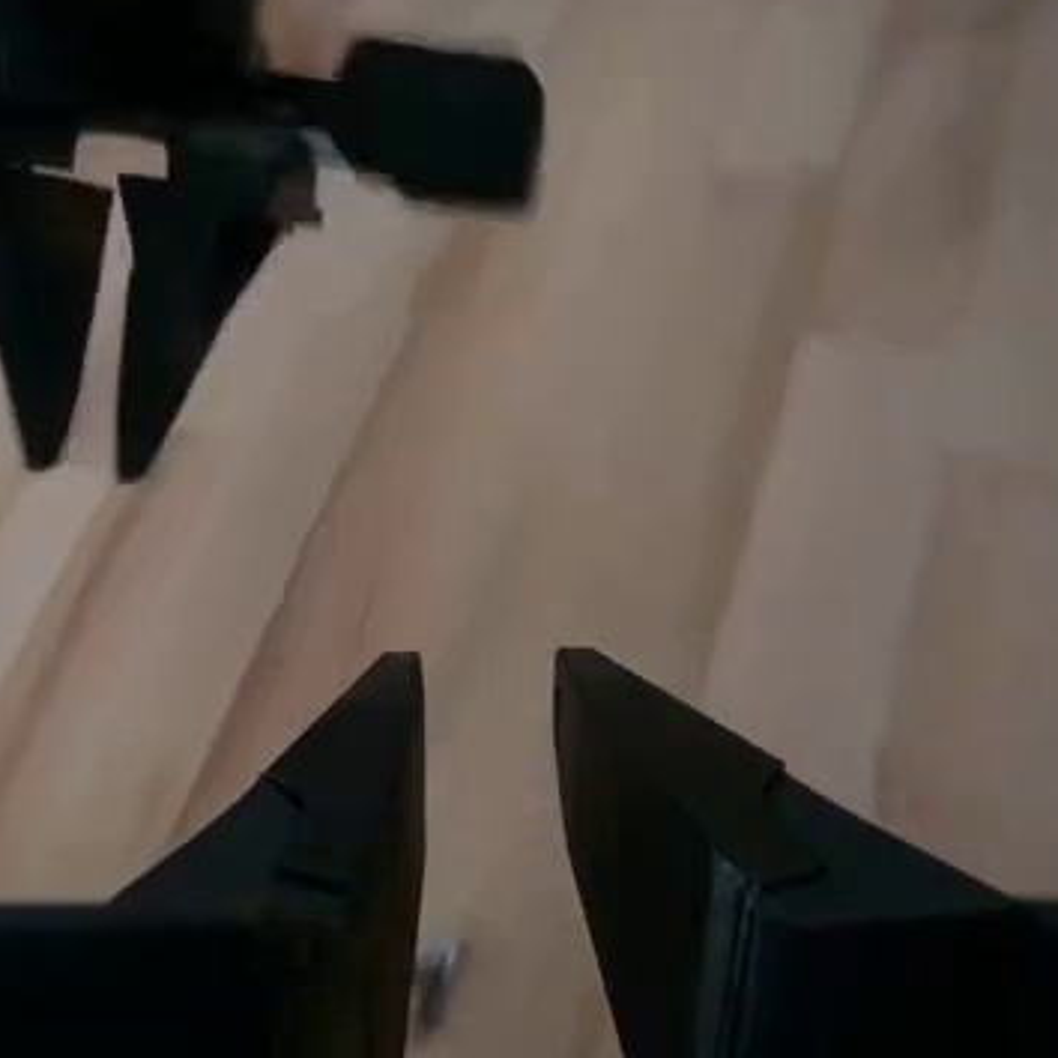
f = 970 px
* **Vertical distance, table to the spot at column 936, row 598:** 0 centimetres
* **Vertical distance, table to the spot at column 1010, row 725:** 0 centimetres
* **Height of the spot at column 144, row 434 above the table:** 11 centimetres
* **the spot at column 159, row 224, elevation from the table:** 15 centimetres
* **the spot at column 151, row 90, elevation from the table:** 16 centimetres
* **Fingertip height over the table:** 17 centimetres
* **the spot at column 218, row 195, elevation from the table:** 15 centimetres
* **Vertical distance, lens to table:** 27 centimetres
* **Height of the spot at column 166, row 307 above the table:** 13 centimetres
